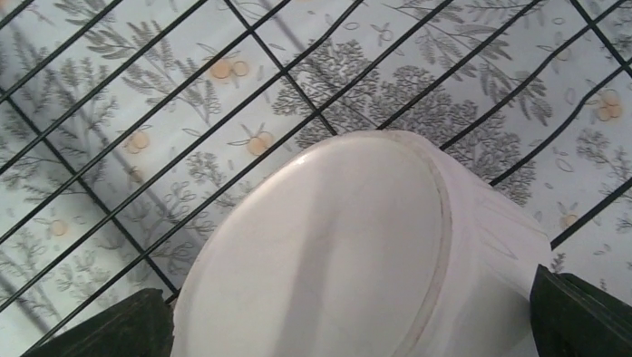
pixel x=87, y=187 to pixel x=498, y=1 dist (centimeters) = 25
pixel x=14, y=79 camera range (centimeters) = 22
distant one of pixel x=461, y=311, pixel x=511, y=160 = pixel x=511, y=160
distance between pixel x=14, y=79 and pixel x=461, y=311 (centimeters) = 26
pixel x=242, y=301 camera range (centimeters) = 14
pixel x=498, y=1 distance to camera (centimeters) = 20
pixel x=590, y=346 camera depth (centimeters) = 7
